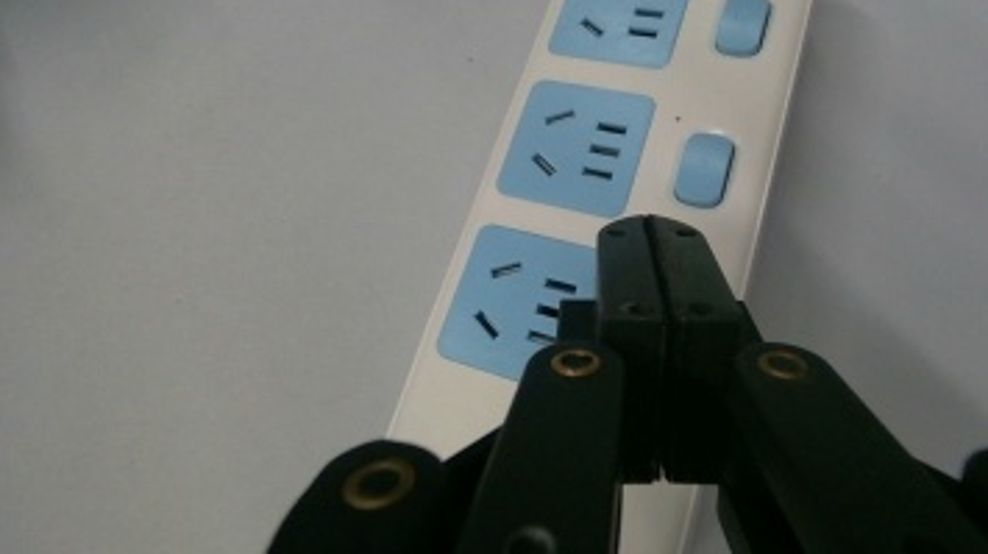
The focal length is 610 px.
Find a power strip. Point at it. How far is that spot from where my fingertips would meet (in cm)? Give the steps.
Where the fingertips would meet: pixel (631, 255), depth ≈ 11.2 cm
Power strip: pixel (627, 148), depth ≈ 14.9 cm
Ahead = object depth - fingertip depth = 14.9 - 11.2 = 3.7 cm
Right of the fingertips ≈ 0.2 cm
Down from the fingertips ≈ -2.4 cm
Straight-line distance = √(ahead² + right² + down²) = √(3.7² + 0.2² + (-2.4)²) = 4.4 cm
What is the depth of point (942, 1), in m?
0.176
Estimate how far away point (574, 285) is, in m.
0.140
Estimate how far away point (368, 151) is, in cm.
20.2
